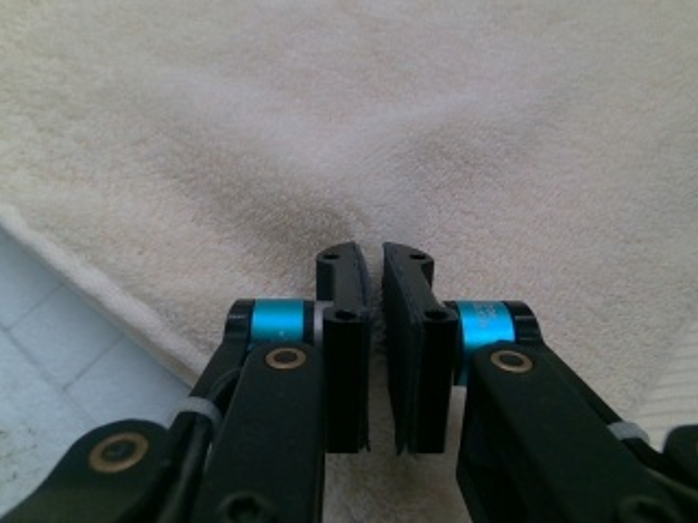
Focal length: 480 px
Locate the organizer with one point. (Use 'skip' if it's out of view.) skip
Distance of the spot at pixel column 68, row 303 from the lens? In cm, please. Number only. 11.9
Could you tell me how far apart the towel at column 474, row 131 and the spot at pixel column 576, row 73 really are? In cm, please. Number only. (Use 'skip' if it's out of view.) 5.7
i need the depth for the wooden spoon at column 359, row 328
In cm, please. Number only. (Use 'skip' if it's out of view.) skip
